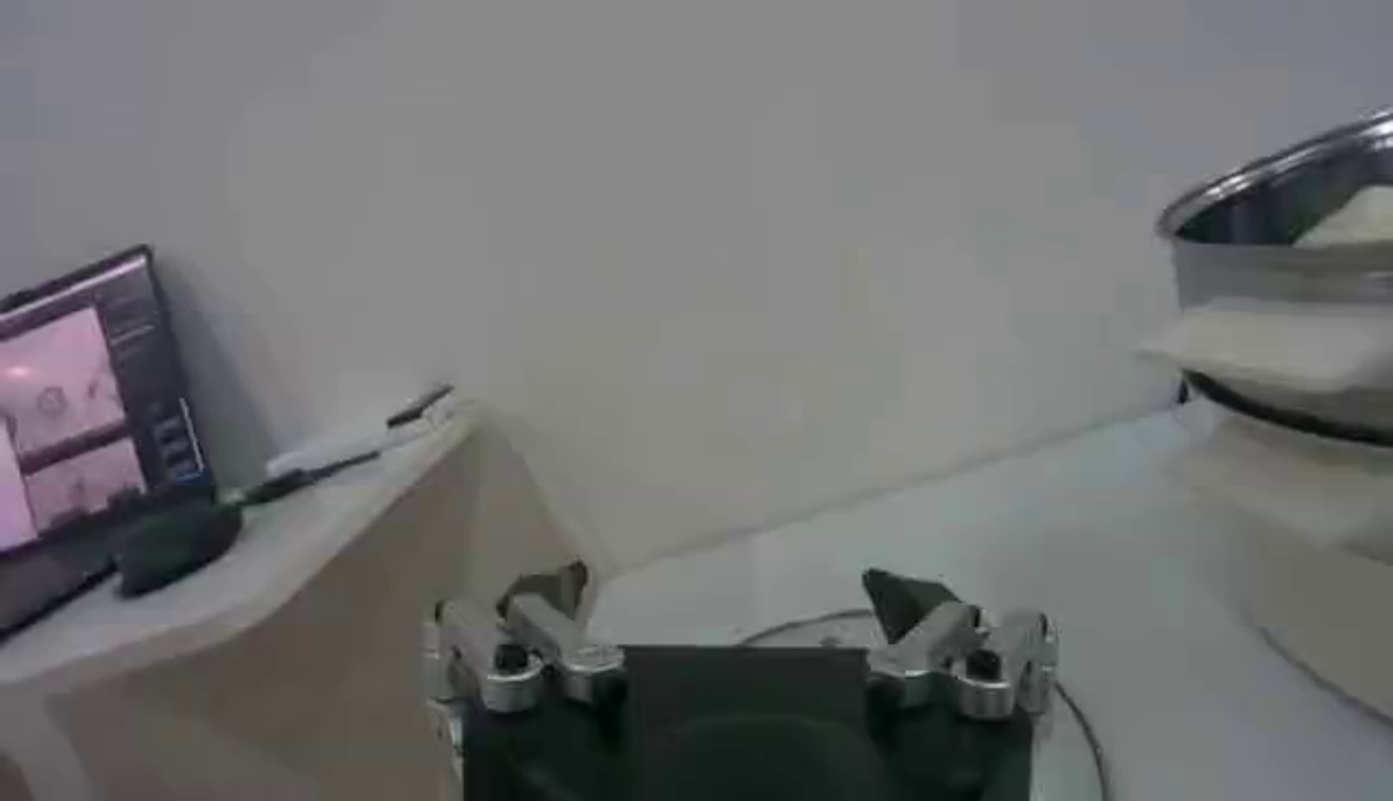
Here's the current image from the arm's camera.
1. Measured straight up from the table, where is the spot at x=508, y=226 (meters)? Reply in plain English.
Its height is 0.347 m.
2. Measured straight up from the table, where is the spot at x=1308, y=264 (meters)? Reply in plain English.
It's 0.219 m up.
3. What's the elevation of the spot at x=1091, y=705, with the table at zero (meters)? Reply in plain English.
Its height is 0.000 m.
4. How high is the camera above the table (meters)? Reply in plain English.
The camera is at 0.316 m.
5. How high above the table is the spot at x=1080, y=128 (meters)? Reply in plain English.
It's 0.254 m up.
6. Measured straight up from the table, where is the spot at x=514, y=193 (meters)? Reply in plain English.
It's 0.371 m up.
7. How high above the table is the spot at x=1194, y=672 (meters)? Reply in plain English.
Its height is 0.000 m.
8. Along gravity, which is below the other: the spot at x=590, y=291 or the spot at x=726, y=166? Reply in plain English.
The spot at x=590, y=291 is lower.
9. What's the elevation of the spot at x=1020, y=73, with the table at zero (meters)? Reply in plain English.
Its height is 0.310 m.
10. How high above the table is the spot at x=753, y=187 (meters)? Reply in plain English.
It's 0.301 m up.
